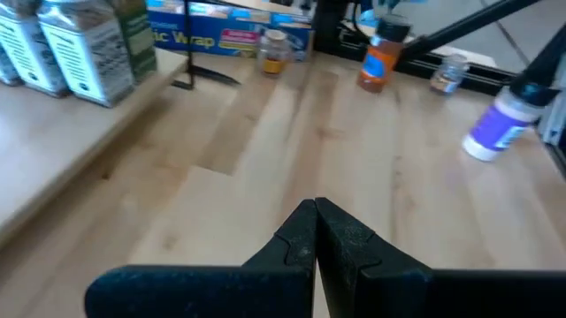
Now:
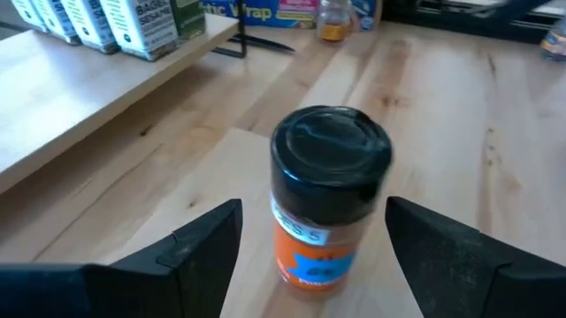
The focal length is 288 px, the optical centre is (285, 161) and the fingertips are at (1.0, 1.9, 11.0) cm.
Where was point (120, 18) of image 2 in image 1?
[78, 71]
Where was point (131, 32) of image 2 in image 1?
[89, 83]
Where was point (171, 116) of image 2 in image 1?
[130, 156]
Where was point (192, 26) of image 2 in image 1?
[145, 69]
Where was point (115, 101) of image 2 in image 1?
[79, 156]
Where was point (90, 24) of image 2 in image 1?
[40, 71]
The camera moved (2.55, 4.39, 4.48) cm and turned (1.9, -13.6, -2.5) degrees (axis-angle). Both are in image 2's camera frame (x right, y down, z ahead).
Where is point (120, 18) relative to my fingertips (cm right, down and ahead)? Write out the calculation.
Match in image 1: (78, 71)
Lens distortion: small
With the camera's turn undone = (78, 71) rotated by (-1.9, 13.6, 2.5) degrees = (173, 85)
Parallax in y = 85 - 18 = 67 px
Pixels from centre = 85 - 161 = -76 px
Depth = (focal length · move down - pixels from centre · move ahead) / parallax = (288 · 4.39 - (-76) · 4.48) / 67 = (1264.32 - (-340.48)) / 67 = 1604.8 / 67 = 24.0 cm
Right of the camera ≈ -14.0 cm
Down from the camera ≈ -12.1 cm
Offset = (right, down, depth) - fingertips = (-14.0, -12.1, 24.0) - (1.0, 1.9, 11.0) = (-15.0, -14.0, 13.0) cm
Between the fingers? no
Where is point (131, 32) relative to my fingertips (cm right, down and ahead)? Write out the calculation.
Match in image 1: (89, 83)
Lens distortion: small
With the camera's turn undone = (89, 83) rotated by (-1.9, 13.6, 2.5) degrees = (180, 95)
Parallax in y = 95 - 32 = 63 px
Pixels from centre = 95 - 161 = -66 px
Depth = (focal length · move down - pixels from centre · move ahead) / parallax = (288 · 4.39 - (-66) · 4.48) / 63 = (1264.32 - (-295.68)) / 63 = 1560 / 63 = 24.8 cm
Right of the camera ≈ -13.4 cm
Down from the camera ≈ -11.3 cm
Offset = (right, down, depth) - fingertips = (-13.4, -11.3, 24.8) - (1.0, 1.9, 11.0) = (-14.4, -13.2, 13.8) cm
Between the fingers? no
